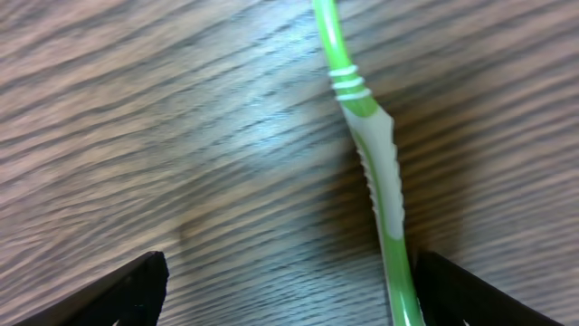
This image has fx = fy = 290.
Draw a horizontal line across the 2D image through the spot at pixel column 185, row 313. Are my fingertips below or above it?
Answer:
above
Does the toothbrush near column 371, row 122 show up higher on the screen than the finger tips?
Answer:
yes
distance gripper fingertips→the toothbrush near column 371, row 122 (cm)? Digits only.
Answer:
5.3
